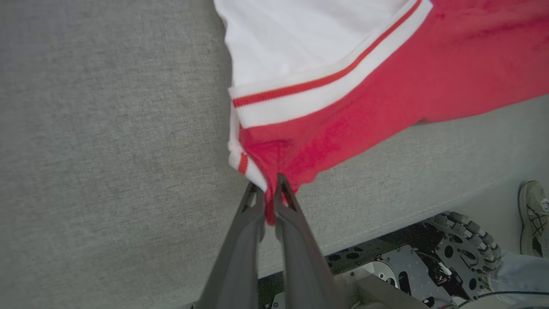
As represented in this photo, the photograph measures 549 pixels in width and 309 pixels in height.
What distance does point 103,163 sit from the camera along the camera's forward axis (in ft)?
0.365

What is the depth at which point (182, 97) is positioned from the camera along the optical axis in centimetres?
12.1

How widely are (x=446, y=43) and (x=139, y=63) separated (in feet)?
0.739

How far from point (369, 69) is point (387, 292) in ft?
1.080

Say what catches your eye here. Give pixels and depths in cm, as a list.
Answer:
- toothed grey wheel (467, 232): 40.1 cm

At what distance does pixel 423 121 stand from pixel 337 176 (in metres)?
0.093

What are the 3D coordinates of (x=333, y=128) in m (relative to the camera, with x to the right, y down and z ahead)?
(0.039, -0.023, 0.140)

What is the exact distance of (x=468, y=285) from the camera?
40.1 centimetres

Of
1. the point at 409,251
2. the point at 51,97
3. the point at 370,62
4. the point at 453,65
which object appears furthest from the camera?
the point at 409,251

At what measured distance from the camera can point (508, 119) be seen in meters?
0.220

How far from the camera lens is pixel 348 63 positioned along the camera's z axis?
129mm

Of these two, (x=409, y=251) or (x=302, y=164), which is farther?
(x=409, y=251)

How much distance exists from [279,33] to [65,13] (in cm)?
11.6

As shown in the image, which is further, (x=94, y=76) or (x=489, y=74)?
(x=489, y=74)

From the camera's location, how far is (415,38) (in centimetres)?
15.4

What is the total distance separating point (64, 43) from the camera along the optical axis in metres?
0.105

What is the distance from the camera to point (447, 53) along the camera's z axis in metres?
0.168

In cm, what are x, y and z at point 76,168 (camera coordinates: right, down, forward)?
(-10.6, 0.3, 10.8)
